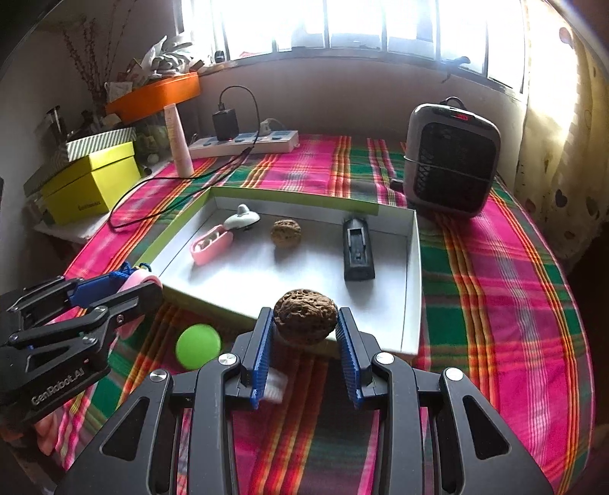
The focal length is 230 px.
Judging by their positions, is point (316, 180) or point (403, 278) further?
point (316, 180)

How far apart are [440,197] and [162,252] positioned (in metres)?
0.318

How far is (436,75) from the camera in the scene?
36.5 cm

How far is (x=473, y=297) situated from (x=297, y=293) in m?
0.173

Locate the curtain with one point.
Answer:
(551, 114)

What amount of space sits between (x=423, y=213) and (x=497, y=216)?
143 mm

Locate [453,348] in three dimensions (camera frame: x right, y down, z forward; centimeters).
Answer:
(11.8, 7.3, 14.5)

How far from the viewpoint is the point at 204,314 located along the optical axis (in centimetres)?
17.3

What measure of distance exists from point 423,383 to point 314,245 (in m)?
0.177

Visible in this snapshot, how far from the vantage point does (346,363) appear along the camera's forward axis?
0.287ft

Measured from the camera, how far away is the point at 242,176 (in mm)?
354

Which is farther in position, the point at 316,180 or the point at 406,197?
the point at 316,180

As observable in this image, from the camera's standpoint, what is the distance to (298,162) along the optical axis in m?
0.382

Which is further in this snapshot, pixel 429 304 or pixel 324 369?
pixel 429 304

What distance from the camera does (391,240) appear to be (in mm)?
229

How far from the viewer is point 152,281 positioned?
0.127 m

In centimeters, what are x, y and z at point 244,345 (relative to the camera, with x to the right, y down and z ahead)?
(-2.3, 3.6, 8.8)

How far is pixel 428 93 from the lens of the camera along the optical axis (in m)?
0.403
